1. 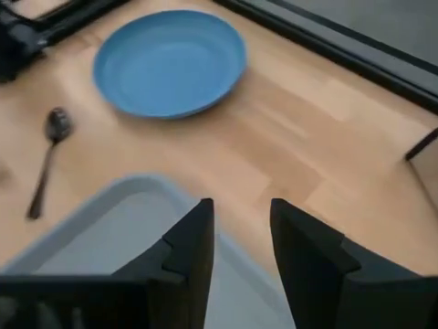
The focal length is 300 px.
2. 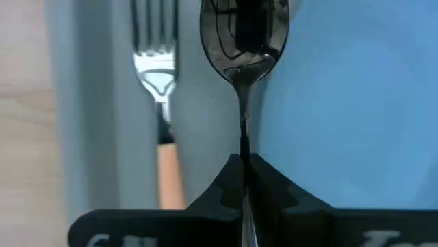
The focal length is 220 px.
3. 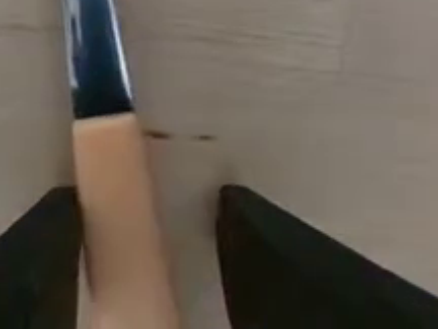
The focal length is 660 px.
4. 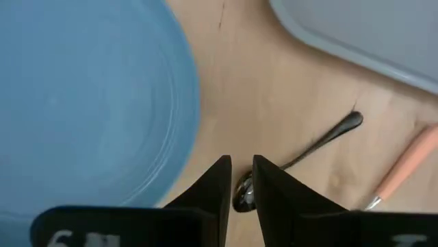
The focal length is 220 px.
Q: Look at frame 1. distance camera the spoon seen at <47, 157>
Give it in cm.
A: 45.1
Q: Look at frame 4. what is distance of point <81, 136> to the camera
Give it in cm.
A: 20.0
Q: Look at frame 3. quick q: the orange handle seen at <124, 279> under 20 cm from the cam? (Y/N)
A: Y
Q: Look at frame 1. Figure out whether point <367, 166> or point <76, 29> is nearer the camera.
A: point <367, 166>
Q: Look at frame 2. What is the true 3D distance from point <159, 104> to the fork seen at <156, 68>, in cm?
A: 1.8
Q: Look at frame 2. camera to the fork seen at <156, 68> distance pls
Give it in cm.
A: 11.1
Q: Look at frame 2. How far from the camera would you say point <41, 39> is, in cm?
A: 10.4
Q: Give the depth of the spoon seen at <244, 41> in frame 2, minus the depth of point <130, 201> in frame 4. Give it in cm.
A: -9.8
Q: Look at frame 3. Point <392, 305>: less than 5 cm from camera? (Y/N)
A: N
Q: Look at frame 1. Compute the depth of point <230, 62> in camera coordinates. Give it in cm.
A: 52.0
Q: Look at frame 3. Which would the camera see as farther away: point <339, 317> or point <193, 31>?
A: point <193, 31>
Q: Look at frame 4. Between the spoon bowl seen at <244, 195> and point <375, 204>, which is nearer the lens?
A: spoon bowl seen at <244, 195>
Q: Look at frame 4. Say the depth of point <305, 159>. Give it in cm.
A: 24.3
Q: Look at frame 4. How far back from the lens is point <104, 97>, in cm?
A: 20.0
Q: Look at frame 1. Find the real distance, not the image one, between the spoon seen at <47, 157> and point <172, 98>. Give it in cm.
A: 21.6
